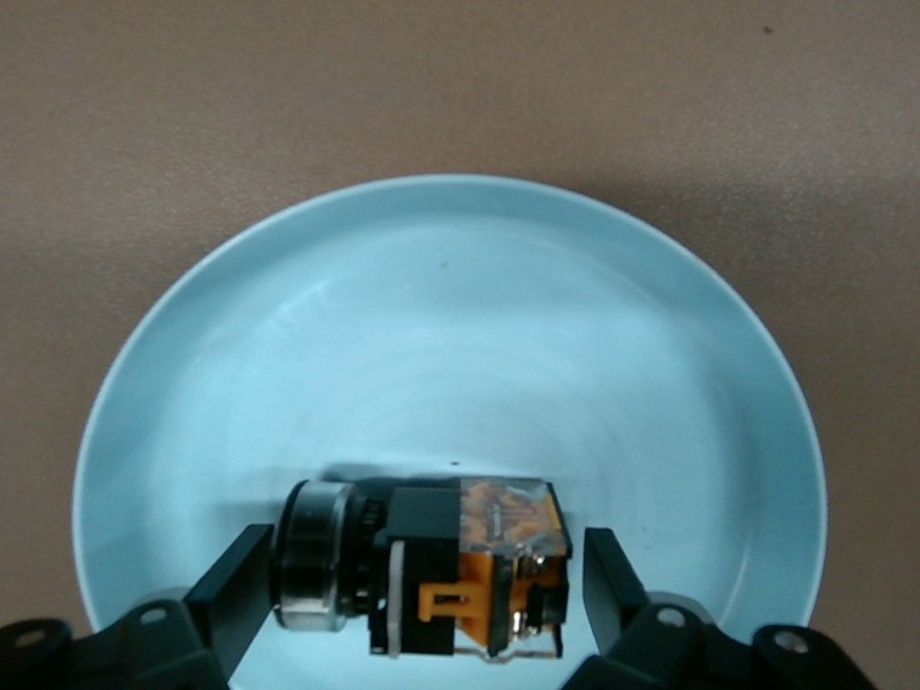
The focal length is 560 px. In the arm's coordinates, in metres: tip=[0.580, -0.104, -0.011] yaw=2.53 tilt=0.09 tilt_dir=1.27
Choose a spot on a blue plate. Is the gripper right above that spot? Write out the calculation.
Blue plate: at (444, 345)
Spot straight below the gripper: (429, 561)
Offset right in the image ≈ 0.006 m
Offset up in the image ≈ 0.066 m
Image right, in the arm's axes = (cos(yaw), sin(yaw)) = (cos(2.53), sin(2.53)) = (-0.819, 0.574)
Image up, in the arm's axes = (-sin(yaw), cos(yaw)) = (-0.574, -0.819)
Move = offset right * image right + offset up * image up = 0.006 * (-0.819, 0.574) + 0.066 * (-0.574, -0.819) = (-0.043, -0.051) m
Target = tip + move = (0.580, -0.104) + (-0.043, -0.051) = (0.537, -0.155) m
Distance to move = sqrt((-0.043)^2 + (-0.051)^2) = 0.067 m
Lined up (within 0.02 m)? 0.067 >= 0.02, so no
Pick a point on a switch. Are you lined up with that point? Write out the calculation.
Switch: at (433, 565)
Spot straight below the gripper: (429, 561)
Offset right in the image ≈ 0.003 m
Offset up in the image ≈ 0.023 m
Image right, in the arm's axes = (cos(yaw), sin(yaw)) = (cos(2.53), sin(2.53)) = (-0.819, 0.574)
Image up, in the arm's axes = (-sin(yaw), cos(yaw)) = (-0.574, -0.819)
Move = offset right * image right + offset up * image up = 0.003 * (-0.819, 0.574) + 0.023 * (-0.574, -0.819) = (-0.016, -0.017) m
Target = tip + move = (0.580, -0.104) + (-0.016, -0.017) = (0.564, -0.121) m
Distance to move = sqrt((-0.016)^2 + (-0.017)^2) = 0.023 m
Lined up (within 0.02 m)? 0.023 >= 0.02, so no
